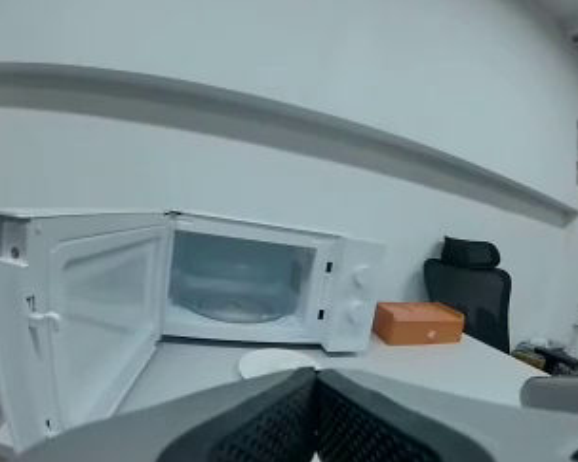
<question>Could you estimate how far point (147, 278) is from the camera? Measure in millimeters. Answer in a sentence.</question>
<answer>The range from the camera to point (147, 278) is 448 millimeters.</answer>
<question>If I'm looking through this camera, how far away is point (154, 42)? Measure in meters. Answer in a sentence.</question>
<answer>Relative to the camera, point (154, 42) sits at a depth of 0.963 meters.</answer>
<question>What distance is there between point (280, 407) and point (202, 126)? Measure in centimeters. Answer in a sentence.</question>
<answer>The distance from point (280, 407) to point (202, 126) is 124.7 centimeters.</answer>
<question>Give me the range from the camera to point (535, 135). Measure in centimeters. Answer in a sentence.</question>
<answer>From where the picture was taken, point (535, 135) is about 148.8 centimeters away.</answer>
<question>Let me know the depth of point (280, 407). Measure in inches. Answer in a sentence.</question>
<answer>From the viewpoint of this photo, point (280, 407) is 3.3 inches away.</answer>
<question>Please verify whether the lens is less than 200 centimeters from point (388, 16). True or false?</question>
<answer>true</answer>
